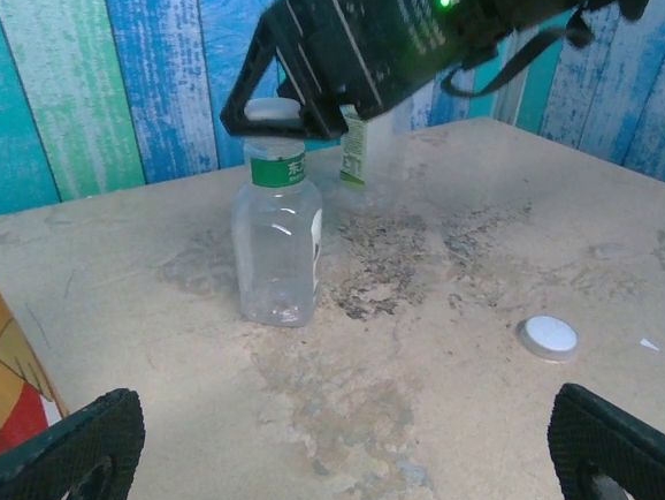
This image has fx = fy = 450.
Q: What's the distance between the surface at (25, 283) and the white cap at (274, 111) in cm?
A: Approx. 27.7 centimetres
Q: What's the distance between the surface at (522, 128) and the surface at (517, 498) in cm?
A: Approx. 75.3 centimetres
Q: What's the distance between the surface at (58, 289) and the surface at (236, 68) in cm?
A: Approx. 33.6 centimetres
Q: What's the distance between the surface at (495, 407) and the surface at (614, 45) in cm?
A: Approx. 64.5 centimetres
